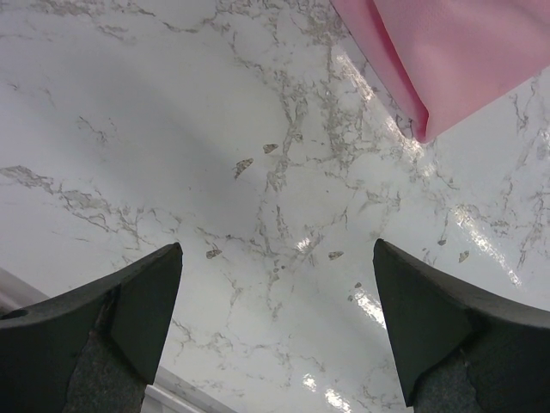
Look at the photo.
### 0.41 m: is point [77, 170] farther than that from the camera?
no

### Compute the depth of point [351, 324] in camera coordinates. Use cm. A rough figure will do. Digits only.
27

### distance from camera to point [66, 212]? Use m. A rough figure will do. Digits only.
0.20

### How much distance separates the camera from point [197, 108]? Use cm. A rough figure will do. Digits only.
19

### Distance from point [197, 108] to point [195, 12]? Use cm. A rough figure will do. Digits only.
5

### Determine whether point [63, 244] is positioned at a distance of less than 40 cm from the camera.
yes

